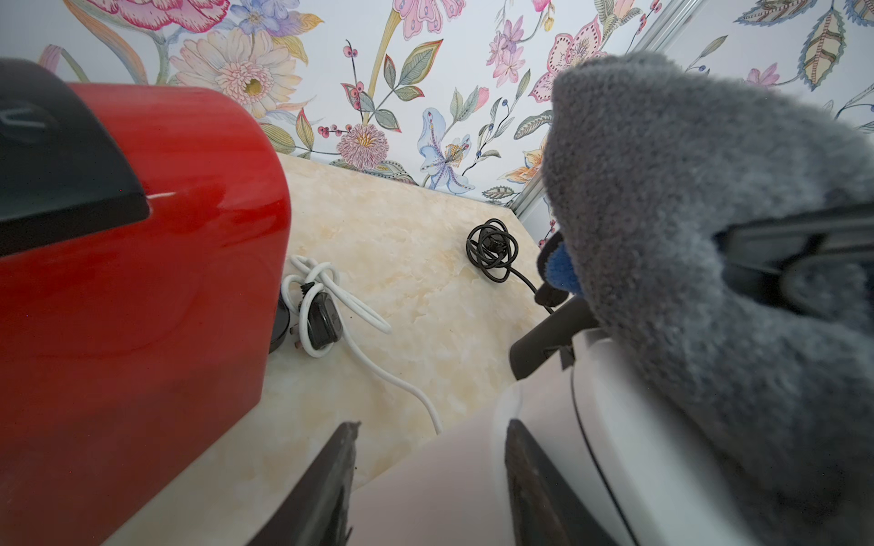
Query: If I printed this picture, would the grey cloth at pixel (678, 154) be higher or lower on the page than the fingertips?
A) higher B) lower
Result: A
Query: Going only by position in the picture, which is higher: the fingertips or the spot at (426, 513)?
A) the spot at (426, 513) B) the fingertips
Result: B
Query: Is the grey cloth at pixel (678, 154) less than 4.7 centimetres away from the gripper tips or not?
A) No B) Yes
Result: A
